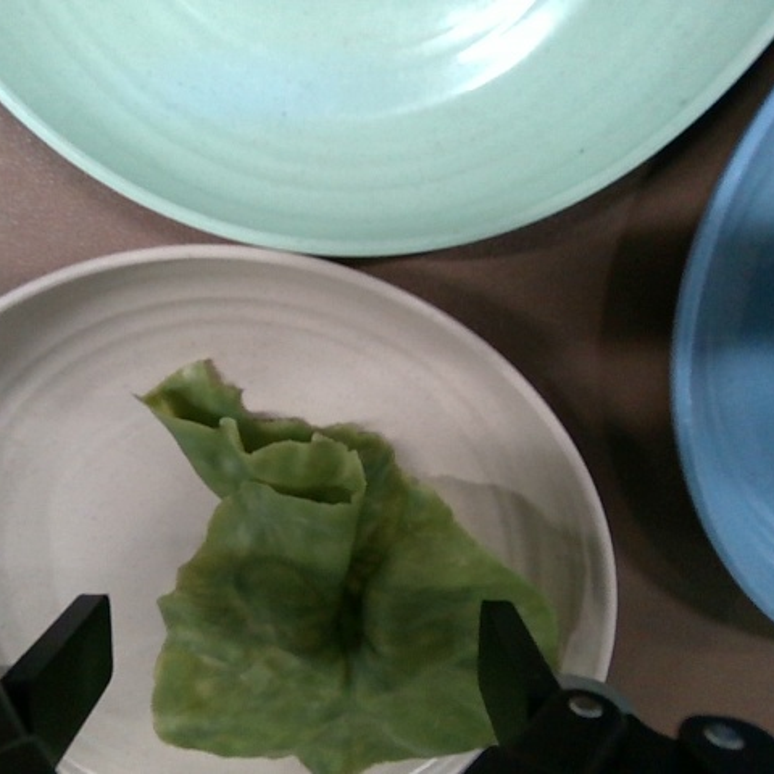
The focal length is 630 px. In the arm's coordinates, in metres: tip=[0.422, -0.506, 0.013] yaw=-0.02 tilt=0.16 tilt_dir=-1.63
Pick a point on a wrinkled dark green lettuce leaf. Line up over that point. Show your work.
Wrinkled dark green lettuce leaf: at (321, 611)
Spot straight below the gripper: (296, 630)
Offset right in the image ≈ 0.007 m
Offset up in the image ≈ 0.007 m
Image right, in the arm's axes = (cos(yaw), sin(yaw)) = (cos(-0.02), sin(-0.02)) = (1.000, -0.020)
Image up, in the arm's axes = (-sin(yaw), cos(yaw)) = (0.020, 1.000)
Move = offset right × image right + offset up × image up = 0.007 × (1.000, -0.020) + 0.007 × (0.020, 1.000) = (0.007, 0.007) m
Target = tip + move = (0.422, -0.506) + (0.007, 0.007) = (0.429, -0.499) m
Length of the move = √(0.007² + 0.007²) = 0.010 m
Lined up already (within 0.02 m)? 0.010 < 0.02, so yes
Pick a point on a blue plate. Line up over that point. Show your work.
Blue plate: at (758, 374)
Spot straight below the gripper: (296, 630)
Offset right in the image ≈ 0.122 m
Offset up in the image ≈ 0.063 m
Image right, in the arm's axes = (cos(yaw), sin(yaw)) = (cos(-0.02), sin(-0.02)) = (1.000, -0.020)
Image up, in the arm's axes = (-sin(yaw), cos(yaw)) = (0.020, 1.000)
Move = offset right × image right + offset up × image up = 0.122 × (1.000, -0.020) + 0.063 × (0.020, 1.000) = (0.123, 0.061) m
Target = tip + move = (0.422, -0.506) + (0.123, 0.061) = (0.545, -0.445) m
Length of the move = √(0.123² + 0.061²) = 0.137 m
Lined up already (within 0.02 m)? 0.137 ≥ 0.02, so no
